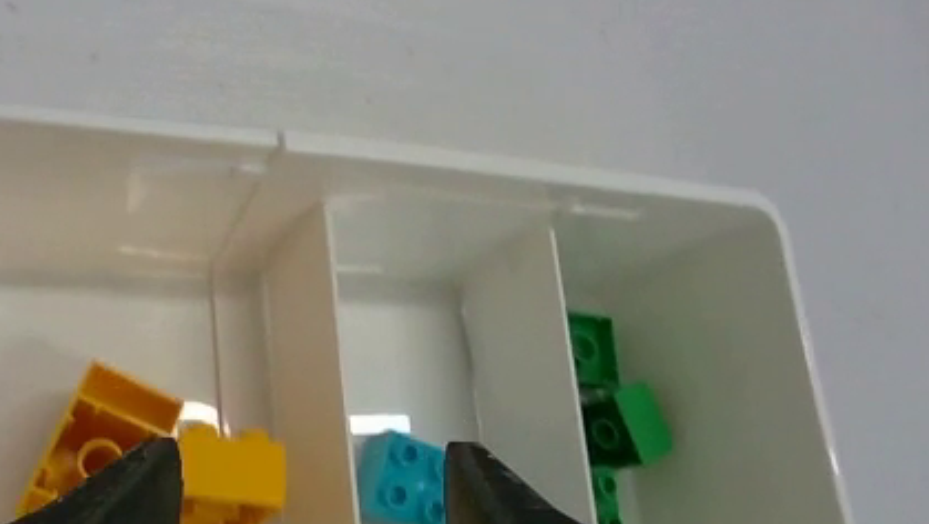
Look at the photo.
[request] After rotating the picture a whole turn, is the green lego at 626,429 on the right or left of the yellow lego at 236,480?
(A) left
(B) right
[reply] B
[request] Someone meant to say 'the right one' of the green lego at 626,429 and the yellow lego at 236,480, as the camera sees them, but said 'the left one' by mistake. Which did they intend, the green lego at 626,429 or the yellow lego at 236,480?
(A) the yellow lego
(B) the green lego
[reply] B
